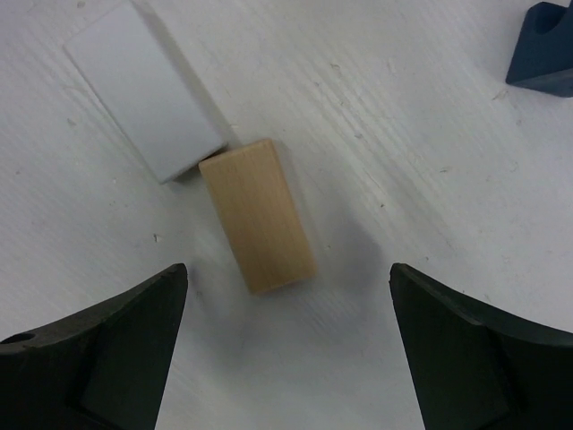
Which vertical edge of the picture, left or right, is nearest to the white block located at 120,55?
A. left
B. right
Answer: A. left
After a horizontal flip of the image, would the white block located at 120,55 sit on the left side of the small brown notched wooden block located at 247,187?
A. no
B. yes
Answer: A. no
